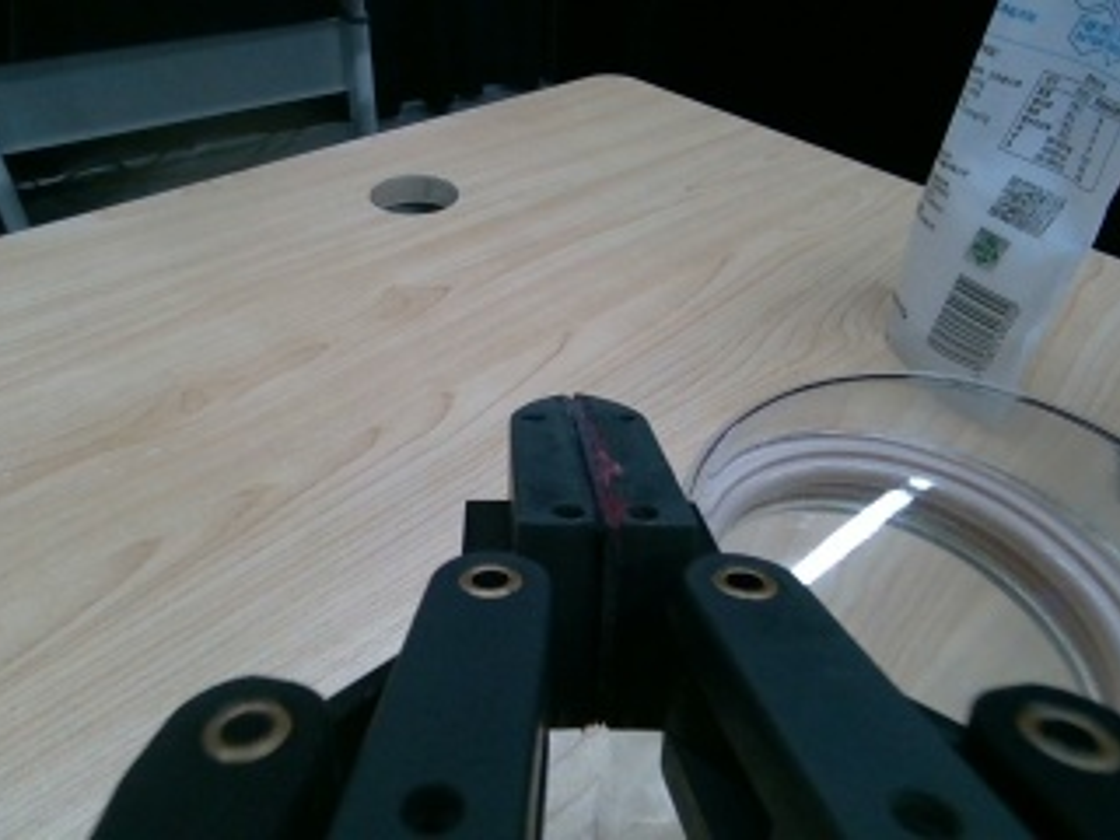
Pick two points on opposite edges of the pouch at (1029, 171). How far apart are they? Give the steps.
Physical size: about 5.9 cm
Edges: (946, 138), (1109, 203)
Size in the image = sqrt((1109 - 946)^2 + (203 - 138)^2) = 175 px
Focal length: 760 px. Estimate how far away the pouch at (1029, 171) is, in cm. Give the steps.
Depth = focal length * physical size / size in the image = 760 * 5.9 / 175 = 25.6 cm
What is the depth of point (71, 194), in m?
1.497
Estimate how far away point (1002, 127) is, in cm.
26.7
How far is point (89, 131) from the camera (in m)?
1.410
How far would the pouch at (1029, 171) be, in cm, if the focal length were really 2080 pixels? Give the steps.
Depth = focal length * physical size / size in the image = 2080 * 5.9 / 175 = 70.1 cm
